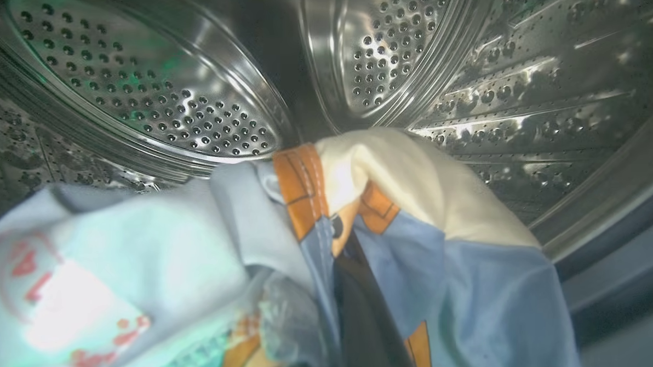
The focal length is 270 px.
### Depth reading at pixel (354,4)?
about 10.5 in

### Tell me how far into the scene pixel (428,49) sits, measured from the camera.
about 11.9 in

### Estimate the distance between the camera and pixel (558,131).
about 7.6 in

### Compute the norm of the vector from pixel (279,143) to pixel (607,259).
about 13.4 in

### camera distance: pixel (279,143) less than pixel (488,148)?
no

### Do you think pixel (573,8) or pixel (607,259) is closer to the camera?
pixel (607,259)

